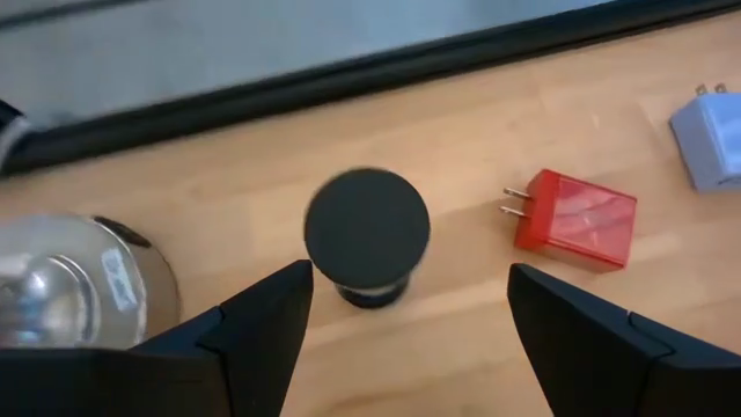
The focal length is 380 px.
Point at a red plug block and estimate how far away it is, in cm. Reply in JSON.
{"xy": [576, 217], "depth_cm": 20.8}
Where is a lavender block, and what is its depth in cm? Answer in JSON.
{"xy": [708, 138], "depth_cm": 23.1}
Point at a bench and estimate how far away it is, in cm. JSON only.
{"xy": [486, 127], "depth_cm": 25.8}
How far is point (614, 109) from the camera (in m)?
0.262
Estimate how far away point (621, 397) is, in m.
0.063
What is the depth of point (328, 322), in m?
0.218
